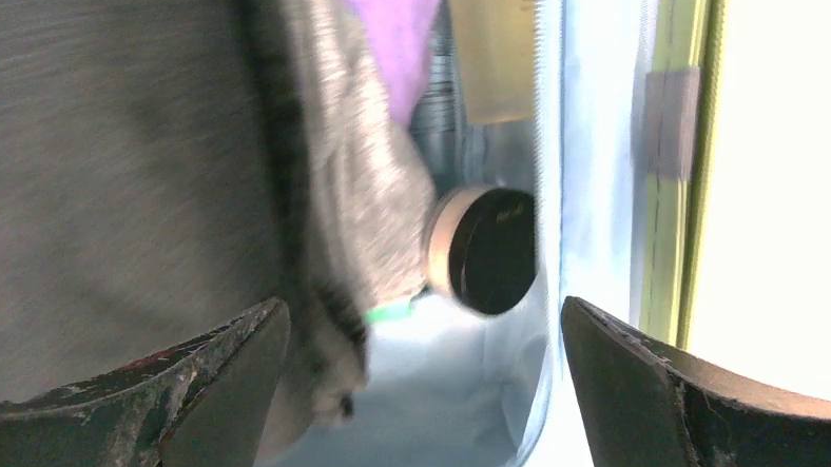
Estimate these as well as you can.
[request] In this view, are the fingertips located to the right of the black lid? Answer in JSON.
[reply] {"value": false}
[request] If someone slid the purple cloth near (397, 39) over to the black lid, would it travel up or down in the frame? Answer in JSON.
[reply] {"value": "down"}
[request] As pictured, is the purple cloth near (397, 39) to the right or the left of the gripper fingers? Answer in JSON.
[reply] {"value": "left"}
